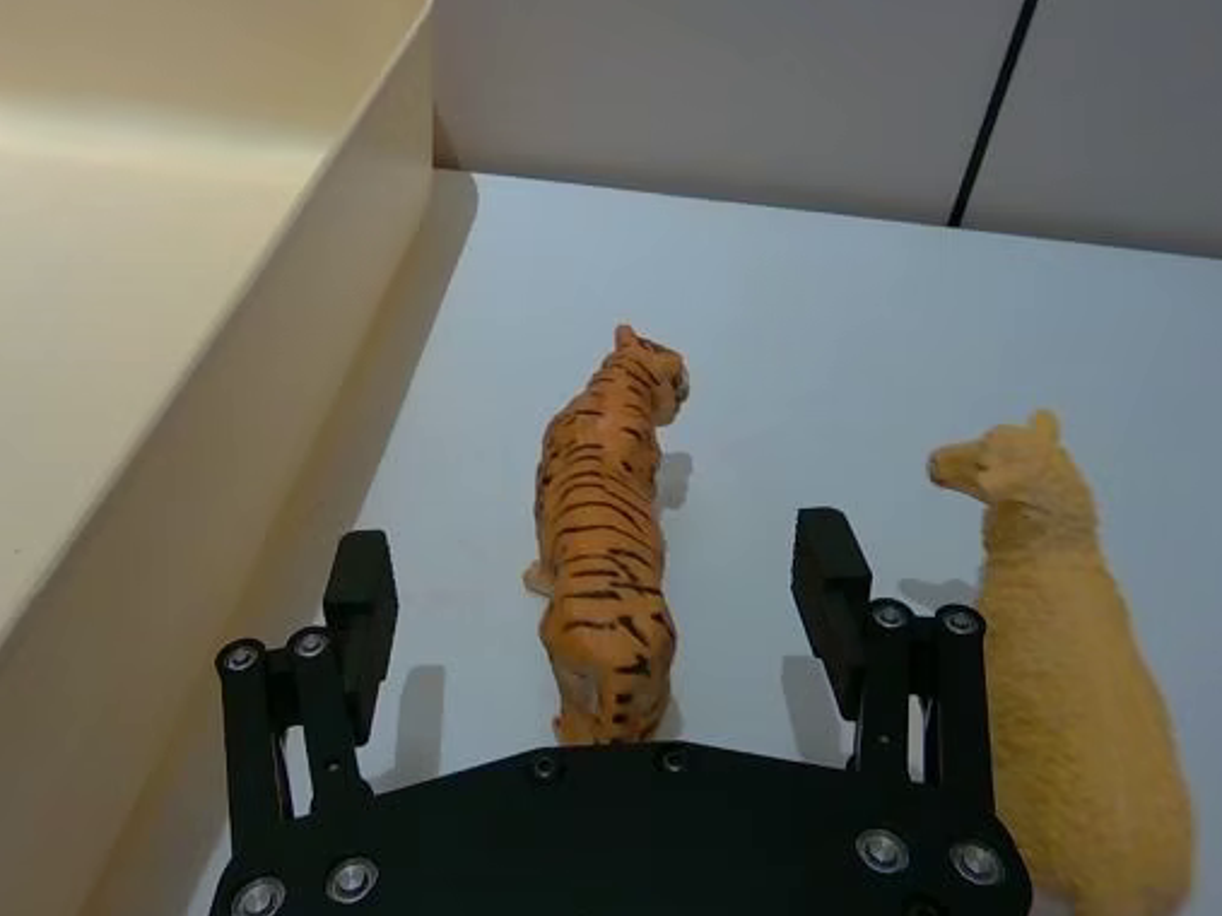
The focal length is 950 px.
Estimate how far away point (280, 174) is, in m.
0.34
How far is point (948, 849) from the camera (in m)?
0.10
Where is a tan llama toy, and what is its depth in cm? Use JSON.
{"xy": [1068, 685], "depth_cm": 15.3}
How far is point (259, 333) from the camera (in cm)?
18.9
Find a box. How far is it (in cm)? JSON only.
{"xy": [372, 133], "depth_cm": 23.7}
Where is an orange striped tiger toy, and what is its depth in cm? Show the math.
Position in the image: (608, 541)
Edges: (535, 532), (661, 538)
Span in pixels = √((661 - 535)² + (538 - 532)²) = 126 px
True span ≈ 2.5 cm
Distance = focal length · true span / span in pixels = 950 · 2.5 / 126 = 18.8 cm
